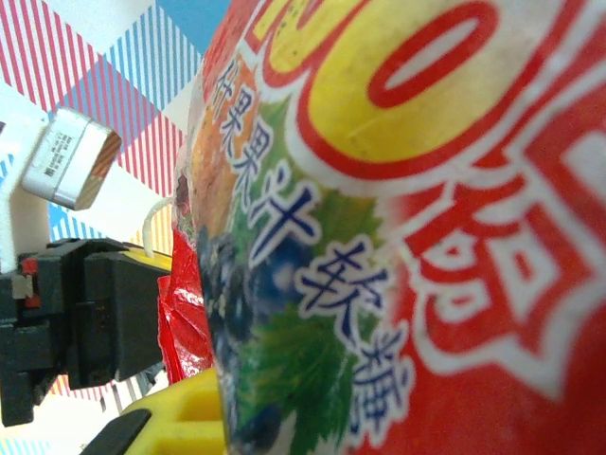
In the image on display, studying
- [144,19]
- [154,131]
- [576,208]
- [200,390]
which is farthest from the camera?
[154,131]

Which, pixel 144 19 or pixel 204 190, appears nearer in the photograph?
pixel 204 190

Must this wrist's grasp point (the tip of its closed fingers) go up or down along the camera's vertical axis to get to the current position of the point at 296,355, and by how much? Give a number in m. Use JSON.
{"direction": "up", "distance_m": 0.016}

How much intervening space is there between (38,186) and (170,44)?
1.156 ft

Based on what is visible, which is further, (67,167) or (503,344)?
(67,167)

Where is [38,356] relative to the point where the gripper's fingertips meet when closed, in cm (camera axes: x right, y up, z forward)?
(-10.4, -1.5, 5.2)

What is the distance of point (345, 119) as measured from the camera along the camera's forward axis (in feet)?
0.19

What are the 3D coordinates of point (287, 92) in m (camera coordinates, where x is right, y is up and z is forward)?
(-0.002, 0.024, 0.065)

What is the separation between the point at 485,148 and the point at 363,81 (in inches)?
0.81

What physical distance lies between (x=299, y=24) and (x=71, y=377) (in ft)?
0.59

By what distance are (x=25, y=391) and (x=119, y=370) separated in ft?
0.12

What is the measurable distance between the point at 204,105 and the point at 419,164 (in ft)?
0.19

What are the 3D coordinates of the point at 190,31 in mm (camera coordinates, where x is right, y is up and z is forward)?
(-131, 240, 450)

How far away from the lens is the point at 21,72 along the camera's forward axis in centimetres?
37.6

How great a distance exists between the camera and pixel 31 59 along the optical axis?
1.233ft

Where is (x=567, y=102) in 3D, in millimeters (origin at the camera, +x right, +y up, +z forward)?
(33, 15, 45)

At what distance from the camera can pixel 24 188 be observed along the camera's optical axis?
0.519 feet

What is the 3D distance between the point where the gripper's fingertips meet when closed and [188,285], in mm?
41

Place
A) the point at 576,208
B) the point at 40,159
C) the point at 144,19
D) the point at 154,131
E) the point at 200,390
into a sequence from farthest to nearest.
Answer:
the point at 154,131 → the point at 144,19 → the point at 40,159 → the point at 200,390 → the point at 576,208

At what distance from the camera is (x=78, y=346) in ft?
0.56

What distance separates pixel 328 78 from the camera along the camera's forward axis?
6.0 centimetres

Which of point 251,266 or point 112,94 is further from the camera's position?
point 112,94

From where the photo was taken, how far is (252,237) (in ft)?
0.20

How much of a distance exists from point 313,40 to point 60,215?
0.49 meters

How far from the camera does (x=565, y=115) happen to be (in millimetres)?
45

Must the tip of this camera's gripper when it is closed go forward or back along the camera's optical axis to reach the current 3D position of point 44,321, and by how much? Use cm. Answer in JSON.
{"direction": "forward", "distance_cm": 5.6}

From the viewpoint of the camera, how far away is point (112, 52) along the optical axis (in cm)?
41.4
